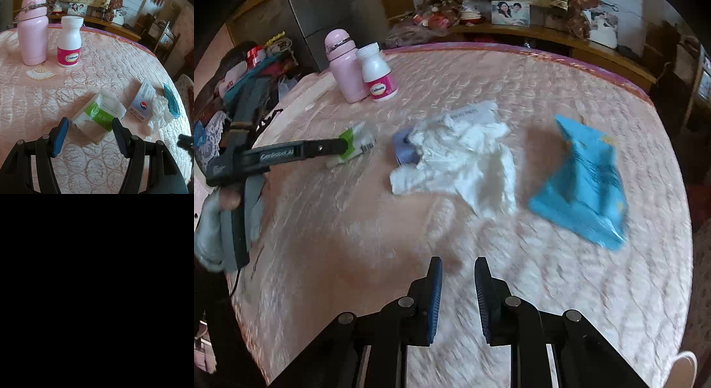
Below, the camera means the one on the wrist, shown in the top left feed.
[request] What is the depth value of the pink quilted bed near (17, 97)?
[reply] 12 centimeters
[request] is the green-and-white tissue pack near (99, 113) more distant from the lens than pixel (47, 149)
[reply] yep
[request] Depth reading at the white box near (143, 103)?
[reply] 17 centimeters
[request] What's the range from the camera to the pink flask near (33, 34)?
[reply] 11 centimeters
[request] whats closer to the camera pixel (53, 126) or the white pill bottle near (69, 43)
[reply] pixel (53, 126)
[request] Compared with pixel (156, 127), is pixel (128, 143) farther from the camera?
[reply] nope
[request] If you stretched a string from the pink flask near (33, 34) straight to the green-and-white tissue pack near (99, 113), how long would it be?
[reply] 18 centimeters
